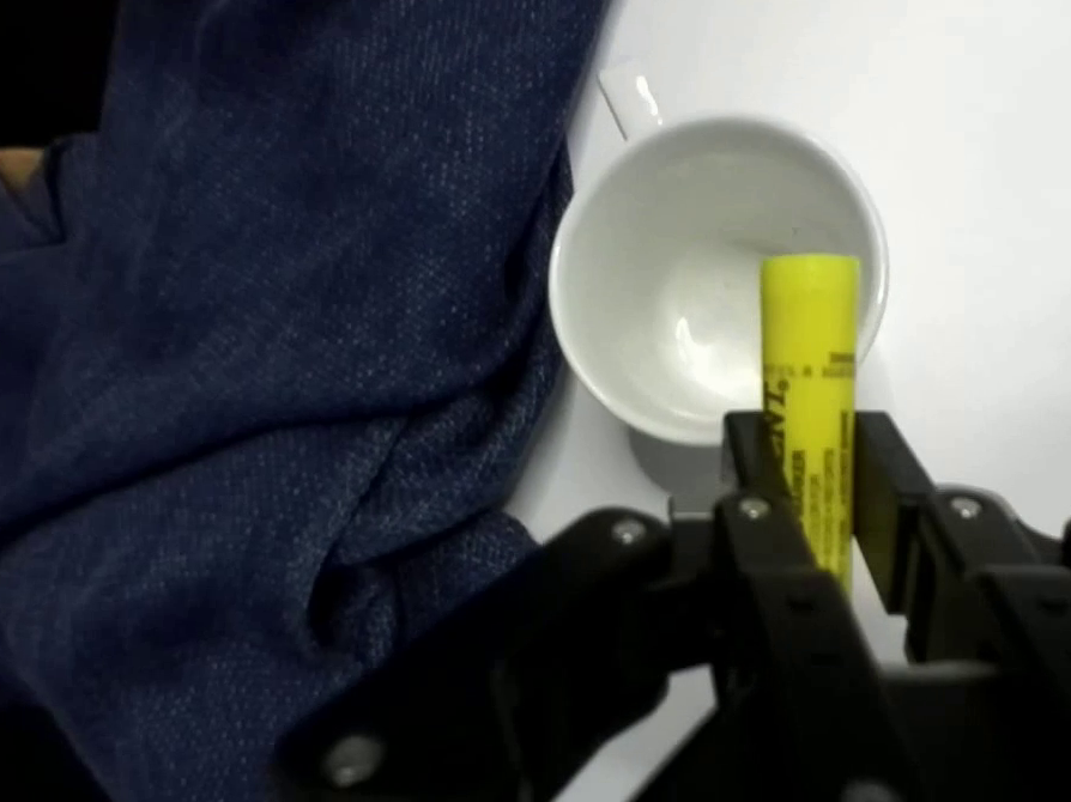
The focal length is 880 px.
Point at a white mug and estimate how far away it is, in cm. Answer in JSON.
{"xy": [726, 193], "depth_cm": 28.6}
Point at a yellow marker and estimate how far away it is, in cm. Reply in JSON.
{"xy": [806, 279], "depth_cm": 16.4}
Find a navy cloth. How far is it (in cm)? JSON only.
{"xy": [215, 351], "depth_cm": 33.3}
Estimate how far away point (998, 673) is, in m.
0.096
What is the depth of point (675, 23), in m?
0.346
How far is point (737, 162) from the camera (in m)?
0.267
